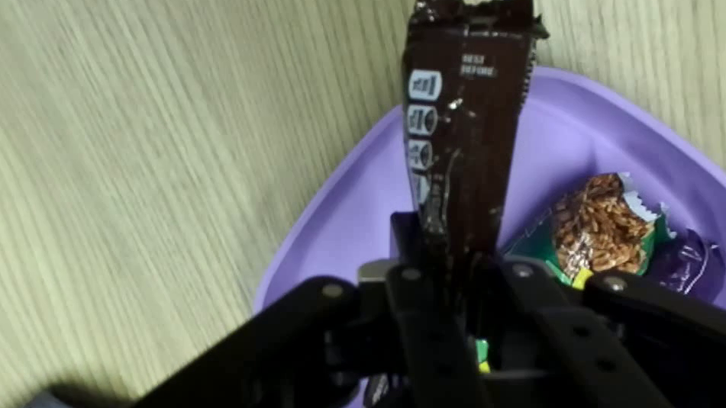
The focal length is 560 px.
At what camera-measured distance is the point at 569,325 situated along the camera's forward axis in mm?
101

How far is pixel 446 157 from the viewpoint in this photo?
13.3 cm

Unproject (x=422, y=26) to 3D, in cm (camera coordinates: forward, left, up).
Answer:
(12.8, -1.4, 4.1)

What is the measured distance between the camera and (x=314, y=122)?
0.22 metres

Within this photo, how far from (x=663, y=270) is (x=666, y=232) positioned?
15 millimetres

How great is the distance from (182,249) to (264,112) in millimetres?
76

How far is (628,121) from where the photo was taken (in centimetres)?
20.0

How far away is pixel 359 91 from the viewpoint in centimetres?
21.9

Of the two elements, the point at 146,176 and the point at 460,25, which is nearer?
the point at 460,25

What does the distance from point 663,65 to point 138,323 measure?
253mm

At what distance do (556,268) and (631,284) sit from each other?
0.300 ft

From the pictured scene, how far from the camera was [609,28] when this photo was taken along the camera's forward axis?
209 mm

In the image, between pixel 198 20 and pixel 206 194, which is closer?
pixel 198 20

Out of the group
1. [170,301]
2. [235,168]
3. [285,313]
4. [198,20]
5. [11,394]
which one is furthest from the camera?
[11,394]

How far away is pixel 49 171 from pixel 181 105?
0.224 feet

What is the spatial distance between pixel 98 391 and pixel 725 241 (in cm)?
29.7

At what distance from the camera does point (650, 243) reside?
22.1cm

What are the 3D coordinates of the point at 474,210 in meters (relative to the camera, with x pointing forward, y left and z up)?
(0.138, -0.027, -0.001)

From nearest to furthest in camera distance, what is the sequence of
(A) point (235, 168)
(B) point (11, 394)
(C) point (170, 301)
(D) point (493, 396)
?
(D) point (493, 396) → (A) point (235, 168) → (C) point (170, 301) → (B) point (11, 394)

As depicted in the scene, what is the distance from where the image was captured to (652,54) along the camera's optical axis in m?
0.21

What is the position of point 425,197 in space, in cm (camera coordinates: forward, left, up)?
(13.8, -1.5, 0.2)

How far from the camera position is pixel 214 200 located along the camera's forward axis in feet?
0.79

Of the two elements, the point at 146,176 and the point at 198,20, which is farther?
the point at 146,176
